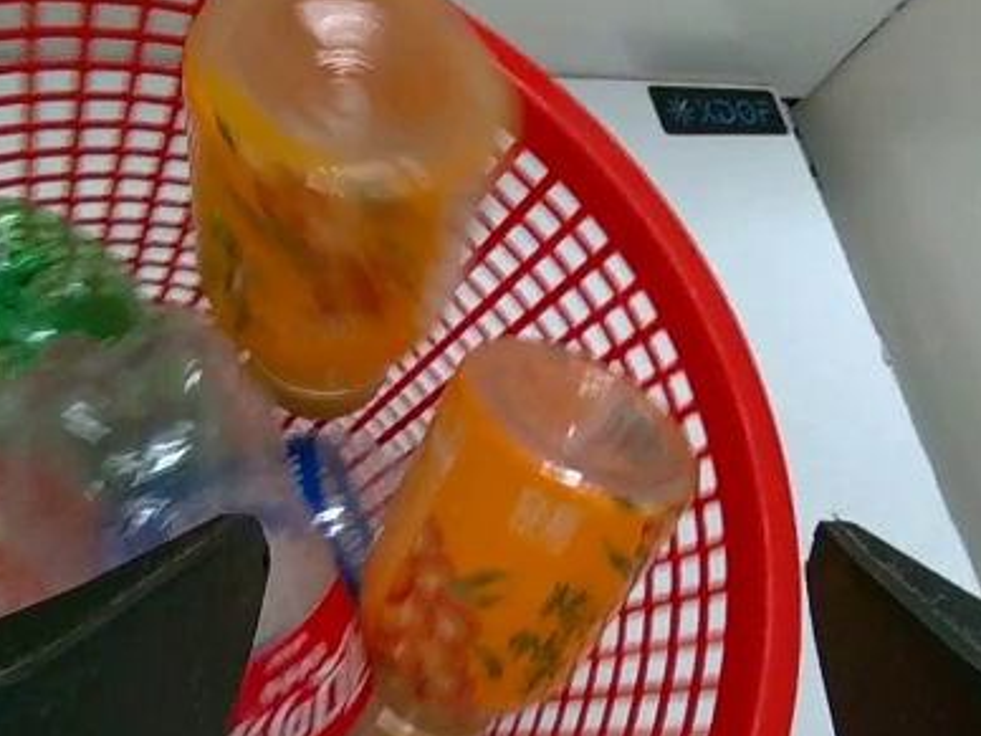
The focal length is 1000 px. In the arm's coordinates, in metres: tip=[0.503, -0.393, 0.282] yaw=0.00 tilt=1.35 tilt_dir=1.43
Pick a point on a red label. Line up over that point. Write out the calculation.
Red label: pixel (309, 686)
Where the gripper would land: (314, 662)
Offset right in the image ≈ 0.000 m
Offset up in the image ≈ -0.005 m
Image right, in the arm's axes = (cos(yaw), sin(yaw)) = (cos(0.00), sin(0.00)) = (1.000, 0.000)
Image up, in the arm's axes = (-sin(yaw), cos(yaw)) = (0.000, 1.000)
Move = offset right × image right + offset up × image up = 0.000 × (1.000, 0.000) + (-0.005) × (0.000, 1.000) = (0.000, -0.005) m
Target = tip + move = (0.503, -0.393) + (0.000, -0.005) = (0.503, -0.398) m
Length of the move = √(0.000² + (-0.005)²) = 0.005 m
Lined up already (within 0.02 m)? 0.005 < 0.02, so yes
